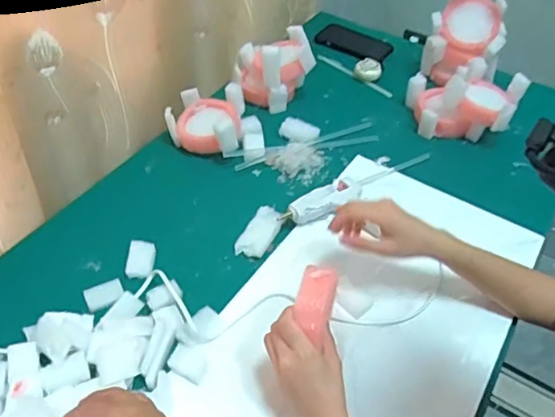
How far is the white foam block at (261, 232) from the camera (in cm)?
74.6
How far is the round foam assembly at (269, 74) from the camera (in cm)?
95.2
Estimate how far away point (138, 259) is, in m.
0.697
